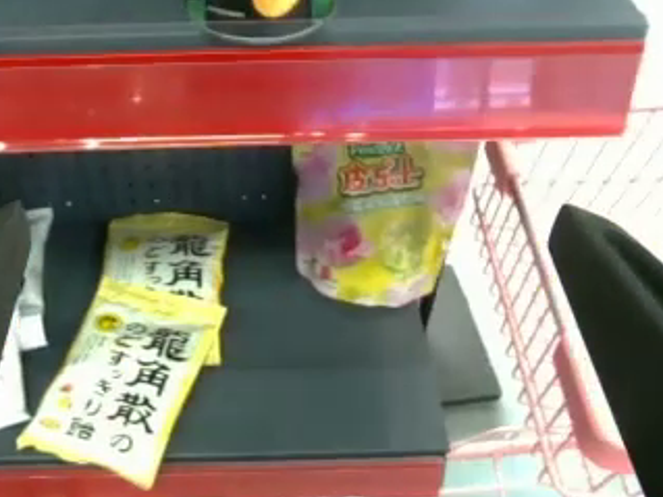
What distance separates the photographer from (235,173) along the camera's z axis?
72.4 cm

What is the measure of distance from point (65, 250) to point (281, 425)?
30.9 centimetres

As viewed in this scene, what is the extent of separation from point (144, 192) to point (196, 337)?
0.186 meters

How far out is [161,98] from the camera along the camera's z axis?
281 millimetres

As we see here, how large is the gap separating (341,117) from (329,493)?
427 millimetres

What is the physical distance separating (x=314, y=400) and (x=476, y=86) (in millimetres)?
404

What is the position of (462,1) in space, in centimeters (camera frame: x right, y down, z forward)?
(5.5, -10.5, 30.4)

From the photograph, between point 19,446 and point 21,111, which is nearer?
point 21,111

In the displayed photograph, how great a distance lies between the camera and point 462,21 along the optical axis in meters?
0.291

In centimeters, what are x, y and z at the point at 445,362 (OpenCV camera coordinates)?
(19.8, 20.4, 126.2)

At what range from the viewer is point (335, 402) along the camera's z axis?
2.093 ft

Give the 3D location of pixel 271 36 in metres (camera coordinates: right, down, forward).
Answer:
(-0.025, -0.085, 0.275)

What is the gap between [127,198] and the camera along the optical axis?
0.733 m

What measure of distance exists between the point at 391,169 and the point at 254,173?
16.0 cm

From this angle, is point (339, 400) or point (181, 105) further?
point (339, 400)

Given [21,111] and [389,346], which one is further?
[389,346]

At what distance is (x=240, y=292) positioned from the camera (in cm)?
70.5

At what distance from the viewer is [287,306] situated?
2.295ft

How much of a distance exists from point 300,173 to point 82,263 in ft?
0.844

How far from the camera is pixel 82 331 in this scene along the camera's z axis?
0.640m

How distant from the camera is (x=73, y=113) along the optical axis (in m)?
0.279
